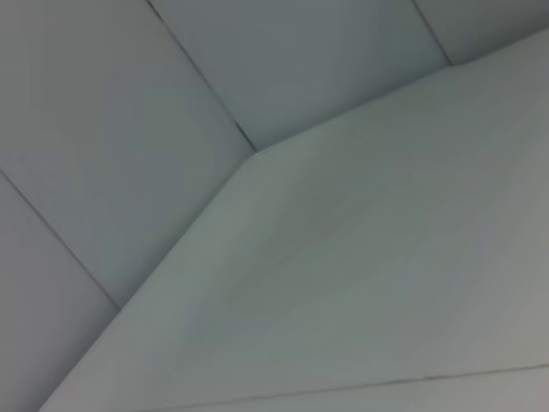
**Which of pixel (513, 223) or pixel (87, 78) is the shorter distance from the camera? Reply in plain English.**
Pixel (513, 223) is closer.

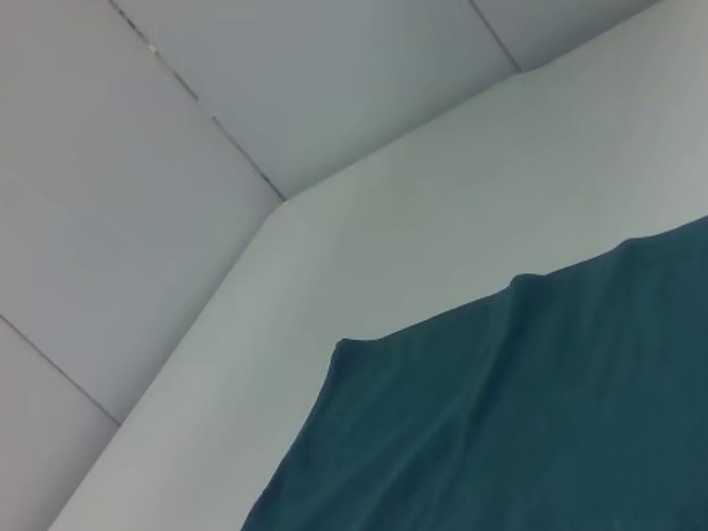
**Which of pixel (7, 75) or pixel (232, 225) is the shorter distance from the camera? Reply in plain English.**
Pixel (7, 75) is closer.

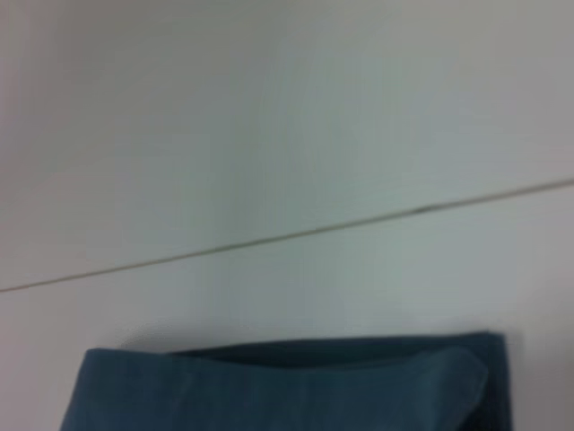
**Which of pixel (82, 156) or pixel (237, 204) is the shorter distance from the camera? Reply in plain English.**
Pixel (237, 204) is closer.

